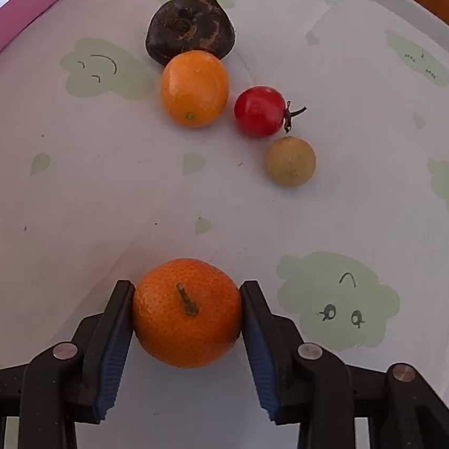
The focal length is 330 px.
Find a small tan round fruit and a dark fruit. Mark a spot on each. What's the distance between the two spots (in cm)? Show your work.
Small tan round fruit: at (292, 161), depth ≈ 13.7 cm
Dark fruit: at (188, 22), depth ≈ 15.6 cm
Gap in the image plane ≈ 9.1 cm
Depth gap = 15.6 - 13.7 = 1.9 cm
Distance = √(gap in the image plane² + depth gap²) = √(9.1² + 1.9²) = 9.3 cm
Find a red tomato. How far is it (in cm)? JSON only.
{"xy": [262, 110], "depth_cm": 14.7}
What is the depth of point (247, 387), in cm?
11.8
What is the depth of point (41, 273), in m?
0.132
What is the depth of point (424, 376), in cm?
11.6
